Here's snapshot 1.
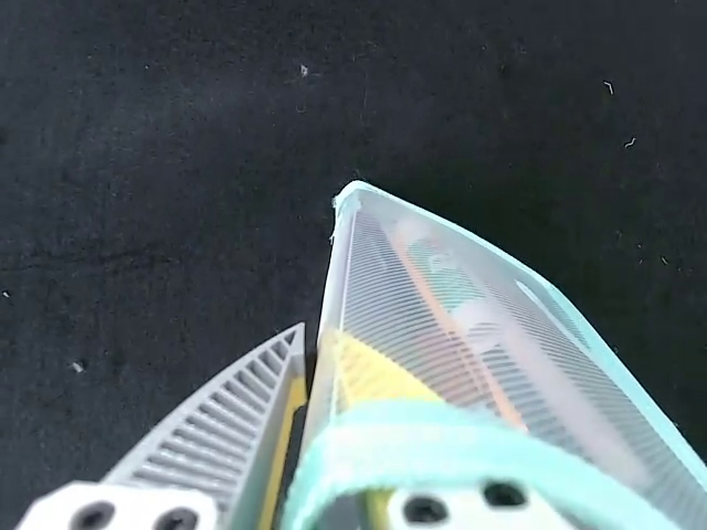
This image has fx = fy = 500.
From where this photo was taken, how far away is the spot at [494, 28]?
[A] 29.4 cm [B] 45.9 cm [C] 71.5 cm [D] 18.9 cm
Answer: D
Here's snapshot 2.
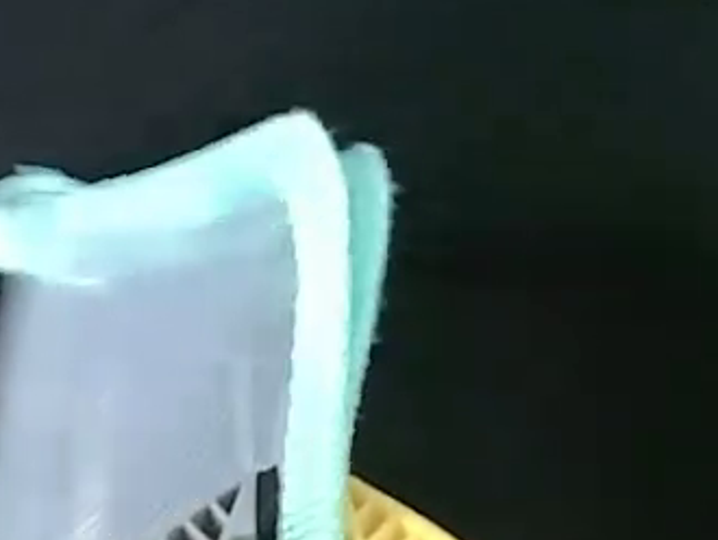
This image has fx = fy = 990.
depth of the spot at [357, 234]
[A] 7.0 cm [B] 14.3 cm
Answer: B
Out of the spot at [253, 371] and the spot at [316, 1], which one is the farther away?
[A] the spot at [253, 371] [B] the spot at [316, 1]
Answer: B
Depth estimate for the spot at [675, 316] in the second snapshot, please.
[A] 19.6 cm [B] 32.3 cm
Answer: A
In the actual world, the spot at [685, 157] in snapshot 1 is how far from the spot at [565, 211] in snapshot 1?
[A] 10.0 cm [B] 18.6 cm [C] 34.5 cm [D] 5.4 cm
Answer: D
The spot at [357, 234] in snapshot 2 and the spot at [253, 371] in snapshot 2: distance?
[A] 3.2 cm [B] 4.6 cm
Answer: B
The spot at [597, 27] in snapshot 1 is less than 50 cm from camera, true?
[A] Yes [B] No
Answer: A
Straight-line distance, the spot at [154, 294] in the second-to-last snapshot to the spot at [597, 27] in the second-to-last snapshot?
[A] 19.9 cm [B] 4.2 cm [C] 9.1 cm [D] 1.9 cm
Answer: A
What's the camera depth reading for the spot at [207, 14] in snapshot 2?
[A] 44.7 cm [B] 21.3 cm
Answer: B
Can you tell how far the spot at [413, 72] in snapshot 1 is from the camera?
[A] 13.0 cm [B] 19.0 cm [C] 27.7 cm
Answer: B
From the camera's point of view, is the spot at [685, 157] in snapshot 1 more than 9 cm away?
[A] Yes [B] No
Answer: A
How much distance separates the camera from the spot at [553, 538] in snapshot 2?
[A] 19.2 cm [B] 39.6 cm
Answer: A
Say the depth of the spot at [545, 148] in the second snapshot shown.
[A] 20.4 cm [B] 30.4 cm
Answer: A
